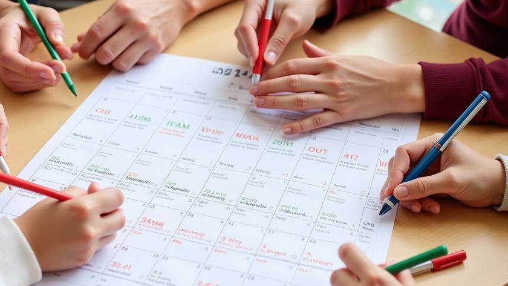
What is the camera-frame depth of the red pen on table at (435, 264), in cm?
62.5
